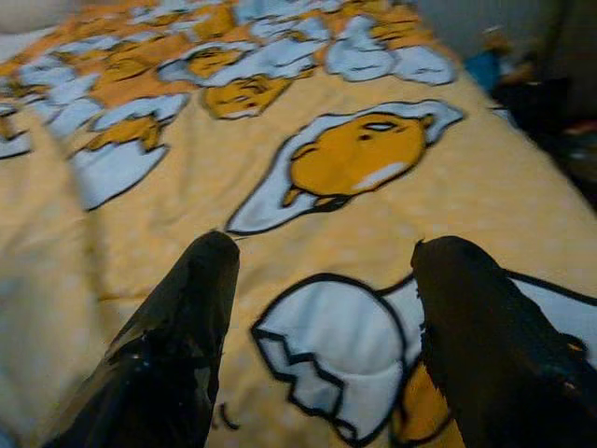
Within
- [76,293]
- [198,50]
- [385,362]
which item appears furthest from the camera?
[198,50]

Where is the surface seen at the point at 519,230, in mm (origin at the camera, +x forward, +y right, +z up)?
(283, 165, -8)

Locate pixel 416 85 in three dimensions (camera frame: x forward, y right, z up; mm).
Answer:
(460, 142, 163)

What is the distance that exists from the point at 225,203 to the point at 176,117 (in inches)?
8.11

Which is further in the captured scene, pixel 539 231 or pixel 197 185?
pixel 197 185

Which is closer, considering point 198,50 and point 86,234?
point 86,234

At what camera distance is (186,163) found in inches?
16.04

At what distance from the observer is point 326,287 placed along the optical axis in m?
0.268

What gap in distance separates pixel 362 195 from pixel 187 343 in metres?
0.276

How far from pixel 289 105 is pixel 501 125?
23.9 cm

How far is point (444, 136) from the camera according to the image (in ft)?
1.225

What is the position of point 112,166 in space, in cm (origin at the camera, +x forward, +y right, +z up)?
(43.2, -21.5, 6.0)

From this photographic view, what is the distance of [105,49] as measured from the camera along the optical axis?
0.836 metres

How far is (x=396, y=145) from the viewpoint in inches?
14.60

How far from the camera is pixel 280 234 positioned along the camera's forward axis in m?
0.308

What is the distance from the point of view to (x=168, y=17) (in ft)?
3.228

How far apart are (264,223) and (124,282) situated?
0.396 ft

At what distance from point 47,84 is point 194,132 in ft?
1.515

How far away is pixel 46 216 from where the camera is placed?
0.359 metres

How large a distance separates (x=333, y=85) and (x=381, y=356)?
1.180 feet

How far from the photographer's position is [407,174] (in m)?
0.339

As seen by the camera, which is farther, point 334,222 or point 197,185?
point 197,185

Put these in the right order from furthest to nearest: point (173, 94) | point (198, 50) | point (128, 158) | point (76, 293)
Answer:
1. point (198, 50)
2. point (173, 94)
3. point (128, 158)
4. point (76, 293)
